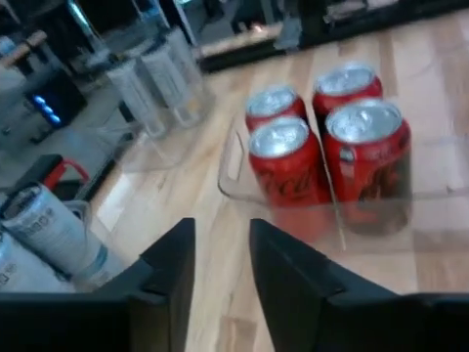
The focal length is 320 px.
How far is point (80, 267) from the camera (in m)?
0.38
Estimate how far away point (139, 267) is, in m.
0.07
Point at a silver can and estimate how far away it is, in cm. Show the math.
Position in the image: (139, 99)
Edges: (119, 64), (159, 137)
Span in pixels = √((159 − 119)² + (137 − 64)²) = 83 px
Actual span ≈ 15.6 cm
Depth = focal length × actual span / span in pixels = 320 × 15.6 / 83 = 60.1 cm
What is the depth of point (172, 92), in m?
0.58
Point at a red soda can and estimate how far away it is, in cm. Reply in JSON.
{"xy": [367, 140], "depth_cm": 24.2}
